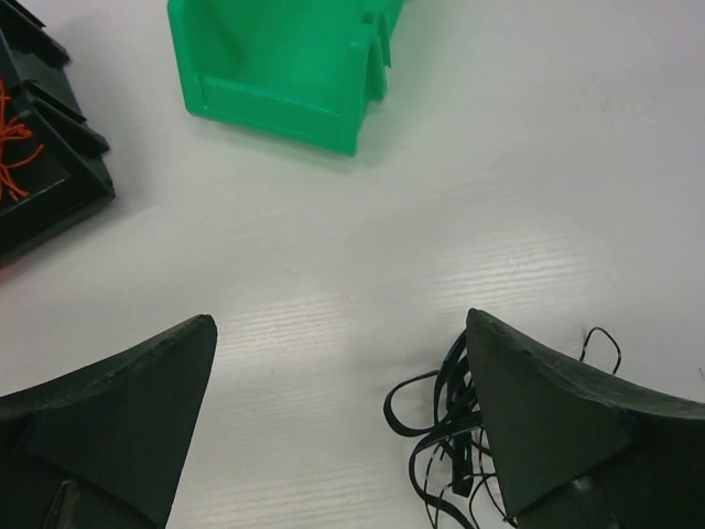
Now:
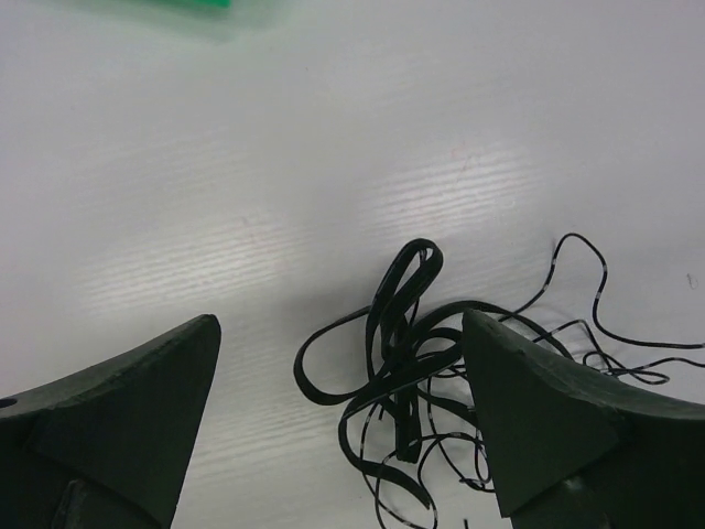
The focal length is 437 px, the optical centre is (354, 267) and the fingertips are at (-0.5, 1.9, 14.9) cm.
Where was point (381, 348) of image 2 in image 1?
[446, 402]
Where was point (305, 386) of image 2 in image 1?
[393, 421]
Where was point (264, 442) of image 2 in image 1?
[353, 472]
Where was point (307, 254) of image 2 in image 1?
[394, 327]
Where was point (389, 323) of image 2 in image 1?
[452, 384]
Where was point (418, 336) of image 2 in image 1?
[474, 396]
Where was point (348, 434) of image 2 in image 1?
[416, 468]
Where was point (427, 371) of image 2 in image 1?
[481, 423]
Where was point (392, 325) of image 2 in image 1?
[454, 386]
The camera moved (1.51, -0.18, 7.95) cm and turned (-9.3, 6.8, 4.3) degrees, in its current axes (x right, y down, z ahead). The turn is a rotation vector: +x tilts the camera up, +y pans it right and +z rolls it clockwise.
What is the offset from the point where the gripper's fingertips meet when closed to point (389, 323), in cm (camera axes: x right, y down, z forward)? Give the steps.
Match in image 1: (452, 384)
Lens distortion: small
With the camera's turn undone = (452, 384) rotated by (9.3, -6.8, -4.3) degrees = (402, 304)
Parallax in y = 304 - 323 = -19 px
Pixels from centre = 304 - 267 = 37 px
Depth = (focal length * move down - pixels from centre * move ahead) / parallax = (437 * (-0.18) - 37 * 7.95) / (-19) = (-78.66 - 294.15) / (-19) = -372.81 / (-19) = 19.6 cm
Right of the camera = (x - centre x) * depth / focal length = (389 - 354) * 19.6 / 437 = 1.6 cm
Down from the camera = (y - centre y) * depth / focal length = (323 - 267) * 19.6 / 437 = 2.5 cm
From the fingertips = (right, down, depth) - fingertips = (1.6, 2.5, 19.6) - (-0.5, 1.9, 14.9) = (2.1, 0.6, 4.7) cm
Between the fingers? no
